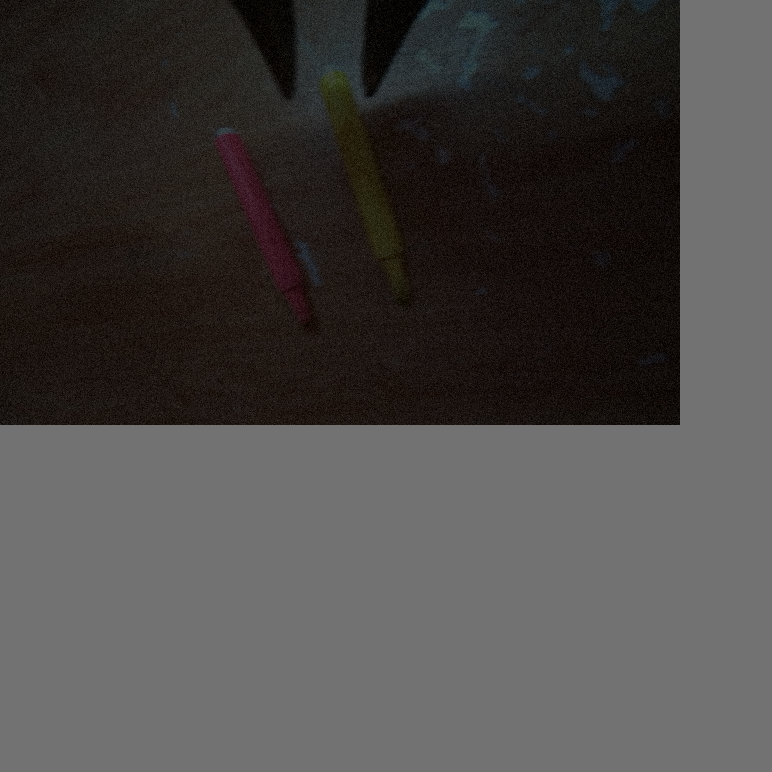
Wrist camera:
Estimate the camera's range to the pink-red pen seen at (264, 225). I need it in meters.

0.14 m.

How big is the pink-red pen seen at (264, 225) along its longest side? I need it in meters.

0.12 m.

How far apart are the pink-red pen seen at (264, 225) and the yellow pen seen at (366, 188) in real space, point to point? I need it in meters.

0.06 m.

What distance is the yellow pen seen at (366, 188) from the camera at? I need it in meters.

0.12 m.

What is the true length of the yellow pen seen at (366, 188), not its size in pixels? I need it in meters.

0.12 m.

